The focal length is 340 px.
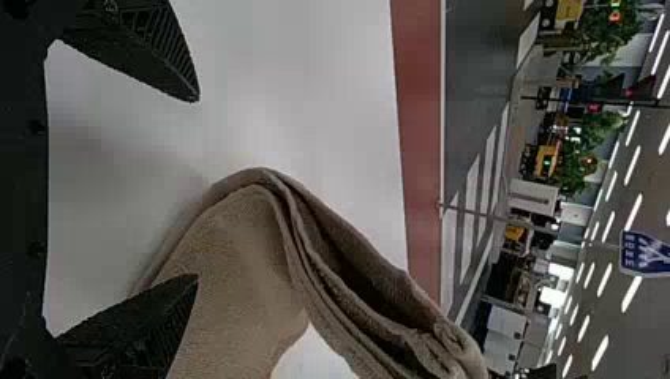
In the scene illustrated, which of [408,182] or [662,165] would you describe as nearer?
[408,182]

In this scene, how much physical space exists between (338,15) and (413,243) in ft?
10.205

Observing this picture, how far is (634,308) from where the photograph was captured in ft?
18.920

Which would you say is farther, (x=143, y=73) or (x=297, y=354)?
(x=297, y=354)

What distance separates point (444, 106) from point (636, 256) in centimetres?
193.0

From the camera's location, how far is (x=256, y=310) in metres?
0.293

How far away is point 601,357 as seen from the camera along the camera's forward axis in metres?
6.323

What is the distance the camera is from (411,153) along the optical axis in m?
2.751

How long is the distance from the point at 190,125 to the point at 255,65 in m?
0.073

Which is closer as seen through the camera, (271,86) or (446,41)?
(271,86)

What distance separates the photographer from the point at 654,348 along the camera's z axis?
16.154ft

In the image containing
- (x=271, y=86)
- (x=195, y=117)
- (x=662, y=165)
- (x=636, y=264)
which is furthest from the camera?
(x=662, y=165)

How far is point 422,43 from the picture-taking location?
248.9cm

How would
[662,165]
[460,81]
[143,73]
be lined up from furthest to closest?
[662,165] → [460,81] → [143,73]

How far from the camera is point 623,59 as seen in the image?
26.634ft

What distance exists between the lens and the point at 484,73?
4162mm

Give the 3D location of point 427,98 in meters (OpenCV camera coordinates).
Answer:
(0.753, -0.731, 2.791)

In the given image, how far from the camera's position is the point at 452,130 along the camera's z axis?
11.652 ft

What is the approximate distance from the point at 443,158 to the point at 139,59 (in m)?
3.559

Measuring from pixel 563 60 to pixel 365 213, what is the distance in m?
9.449

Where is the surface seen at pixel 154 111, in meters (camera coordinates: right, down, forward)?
(-0.113, -0.048, 0.212)

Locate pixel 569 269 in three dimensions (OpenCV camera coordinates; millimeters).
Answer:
(5917, 2051, 8559)

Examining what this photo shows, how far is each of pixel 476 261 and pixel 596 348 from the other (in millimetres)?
3002
